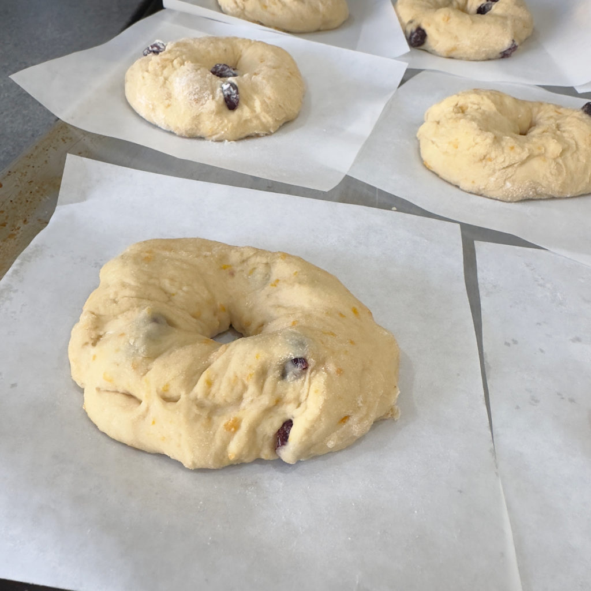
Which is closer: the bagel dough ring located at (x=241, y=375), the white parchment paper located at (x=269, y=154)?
the bagel dough ring
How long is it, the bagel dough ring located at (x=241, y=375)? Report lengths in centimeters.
10.0 centimetres
